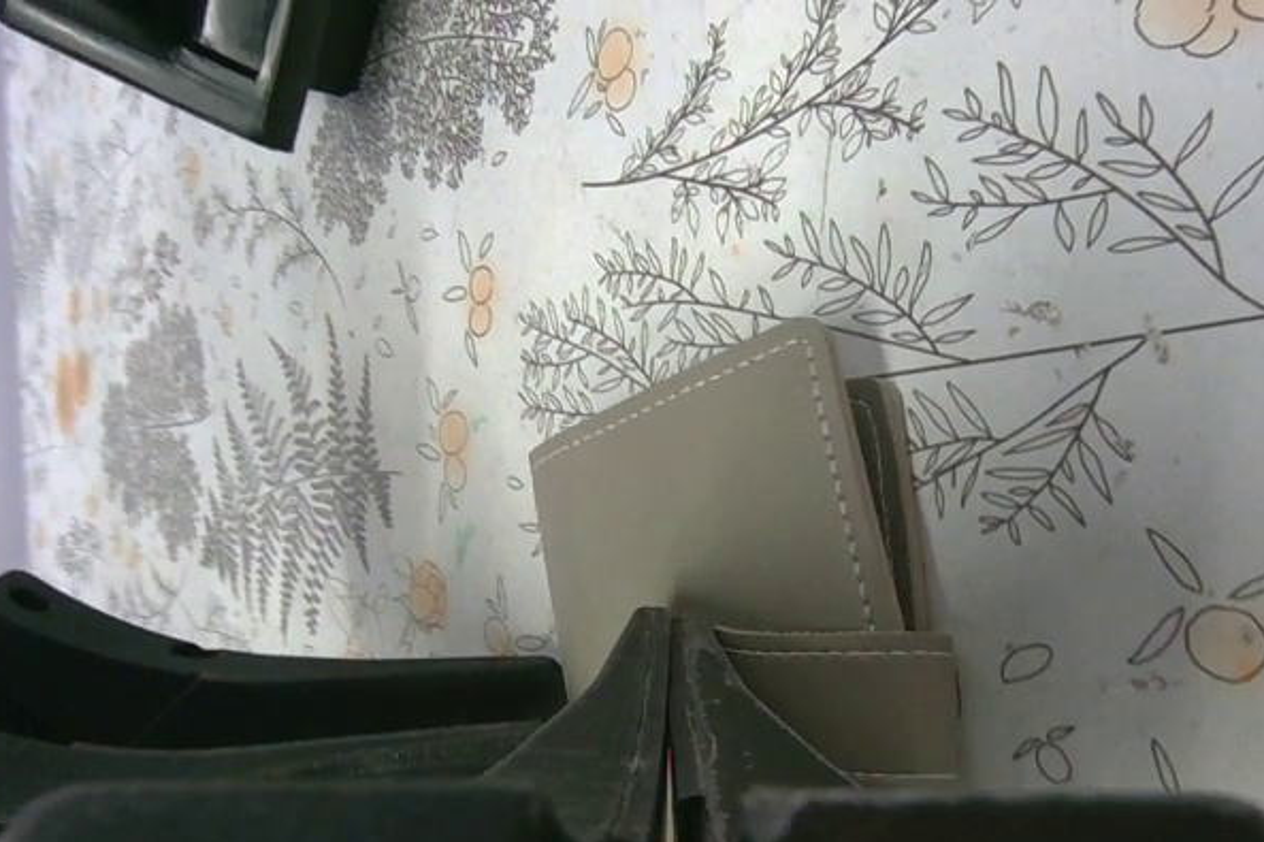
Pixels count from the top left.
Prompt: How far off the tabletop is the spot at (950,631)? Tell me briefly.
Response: Its height is 0.0 cm.

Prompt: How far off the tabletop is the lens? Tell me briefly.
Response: The camera is at 12.3 cm.

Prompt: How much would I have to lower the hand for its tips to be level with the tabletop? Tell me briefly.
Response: I'd estimate 1.8 cm.

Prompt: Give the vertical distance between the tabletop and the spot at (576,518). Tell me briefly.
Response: It's 1.6 cm up.

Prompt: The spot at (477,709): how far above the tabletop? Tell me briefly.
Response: It's 1.9 cm up.

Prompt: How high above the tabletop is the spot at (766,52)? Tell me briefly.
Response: Its height is 0.0 cm.

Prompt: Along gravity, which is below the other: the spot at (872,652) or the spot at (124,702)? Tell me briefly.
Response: It's the spot at (872,652).

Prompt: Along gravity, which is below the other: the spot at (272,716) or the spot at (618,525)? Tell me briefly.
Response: It's the spot at (618,525).

